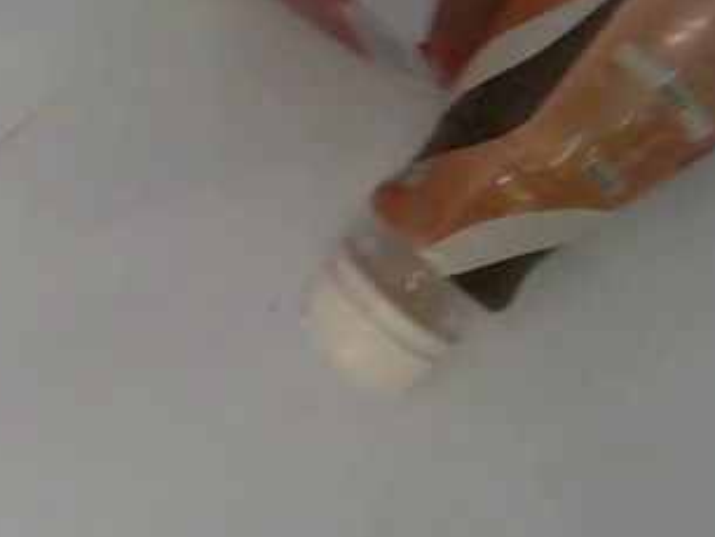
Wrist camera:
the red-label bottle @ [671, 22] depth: 16.8 cm
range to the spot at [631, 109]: 17.4 cm
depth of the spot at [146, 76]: 25.3 cm
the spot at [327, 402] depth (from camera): 22.3 cm
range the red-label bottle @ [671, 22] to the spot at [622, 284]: 6.5 cm
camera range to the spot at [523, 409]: 21.2 cm
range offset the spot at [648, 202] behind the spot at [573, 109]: 4.0 cm
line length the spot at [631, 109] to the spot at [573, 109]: 1.0 cm
